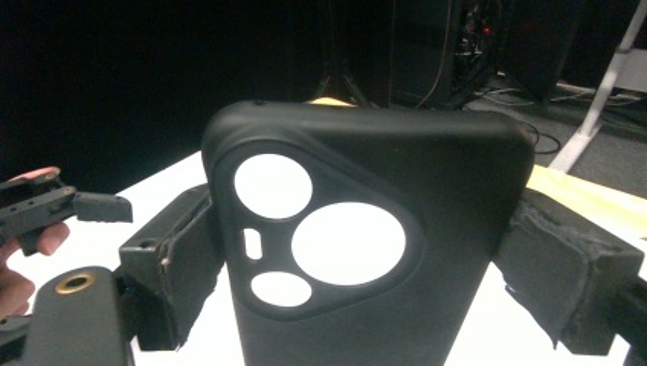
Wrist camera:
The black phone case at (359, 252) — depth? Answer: 0.08m
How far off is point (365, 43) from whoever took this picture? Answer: 1.44m
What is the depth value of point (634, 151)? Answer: 1.37m
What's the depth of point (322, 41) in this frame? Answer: 1.44m
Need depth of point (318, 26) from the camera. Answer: 1.40m
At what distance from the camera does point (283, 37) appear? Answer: 1.29m
